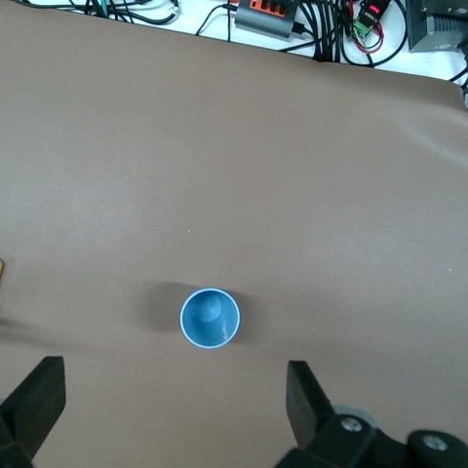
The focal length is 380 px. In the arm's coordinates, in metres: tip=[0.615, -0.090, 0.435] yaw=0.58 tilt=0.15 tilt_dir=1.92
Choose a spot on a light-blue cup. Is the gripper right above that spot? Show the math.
Light-blue cup: at (211, 312)
Where the gripper would land: (184, 294)
Gap right in the image: about 0.041 m
Gap up in the image: about -0.028 m
Image right, in the arm's axes = (cos(yaw), sin(yaw)) = (cos(0.58), sin(0.58)) = (0.836, 0.548)
Image up, in the arm's axes = (-sin(yaw), cos(yaw)) = (-0.548, 0.836)
Move = gap right * image right + gap up * image up = 0.041 * (0.836, 0.548) + (-0.028) * (-0.548, 0.836) = (0.050, -0.001) m
Goal = tip + move = (0.615, -0.090) + (0.050, -0.001) = (0.665, -0.091) m
Distance to move = sqrt(0.050^2 + (-0.001)^2) = 0.050 m
Lined up (within 0.02 m)? 0.050 >= 0.02, so no
